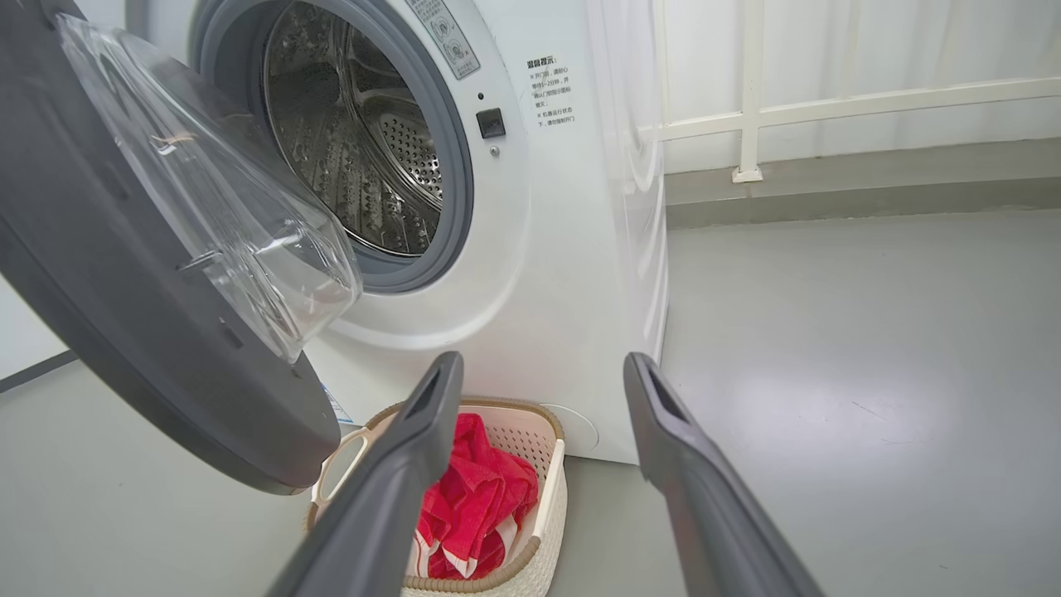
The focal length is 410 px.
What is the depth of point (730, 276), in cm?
95.0
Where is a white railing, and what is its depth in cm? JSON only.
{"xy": [941, 96], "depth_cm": 94.7}
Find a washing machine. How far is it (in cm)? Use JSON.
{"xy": [458, 113], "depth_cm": 36.9}
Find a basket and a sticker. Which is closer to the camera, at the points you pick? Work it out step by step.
Basket: pixel (525, 432), depth ≈ 57.1 cm
Sticker: pixel (550, 81), depth ≈ 31.0 cm
Compare the depths: 31.0 < 57.1
Closer to the camera: sticker
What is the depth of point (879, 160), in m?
1.095
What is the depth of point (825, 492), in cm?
51.5
